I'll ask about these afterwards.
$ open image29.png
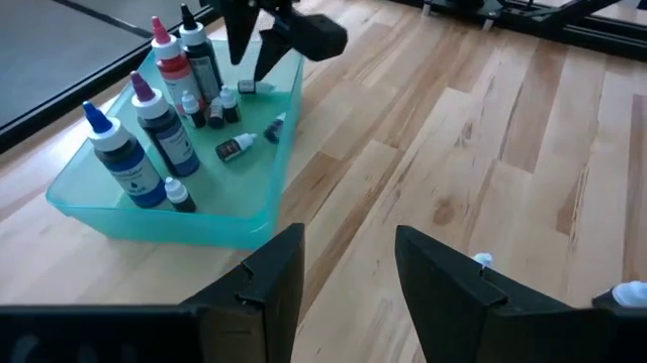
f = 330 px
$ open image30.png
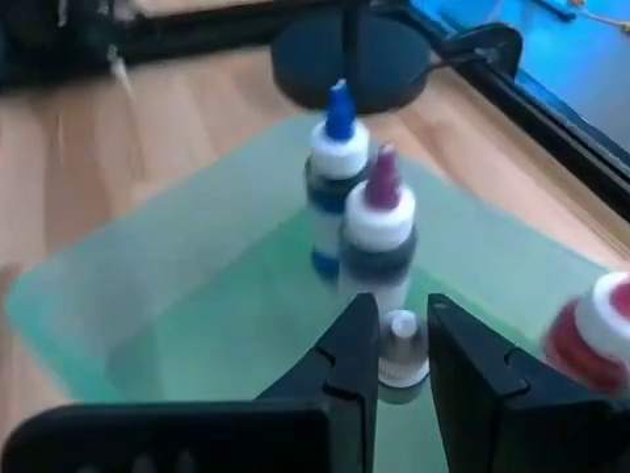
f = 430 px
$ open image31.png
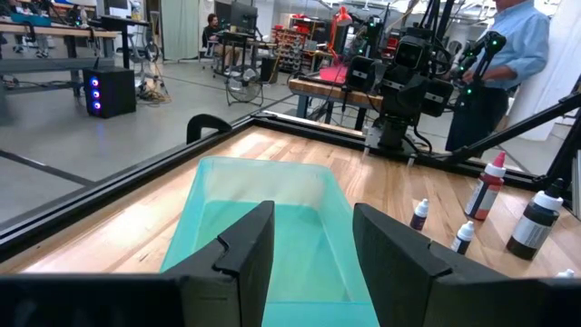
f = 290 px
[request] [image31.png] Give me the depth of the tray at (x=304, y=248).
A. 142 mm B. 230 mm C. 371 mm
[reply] C.
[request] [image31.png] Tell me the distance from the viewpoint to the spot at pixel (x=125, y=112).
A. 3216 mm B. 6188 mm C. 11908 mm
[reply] A.
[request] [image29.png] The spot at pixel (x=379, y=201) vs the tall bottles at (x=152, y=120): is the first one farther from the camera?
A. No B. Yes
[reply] B.
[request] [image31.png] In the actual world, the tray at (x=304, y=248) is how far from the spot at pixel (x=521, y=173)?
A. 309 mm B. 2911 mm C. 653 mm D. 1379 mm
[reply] C.
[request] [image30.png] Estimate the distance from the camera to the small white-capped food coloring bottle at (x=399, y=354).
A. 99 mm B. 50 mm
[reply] A.
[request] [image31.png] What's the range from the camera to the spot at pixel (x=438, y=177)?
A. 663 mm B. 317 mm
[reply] A.
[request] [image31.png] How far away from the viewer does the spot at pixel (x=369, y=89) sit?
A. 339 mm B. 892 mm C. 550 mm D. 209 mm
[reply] C.
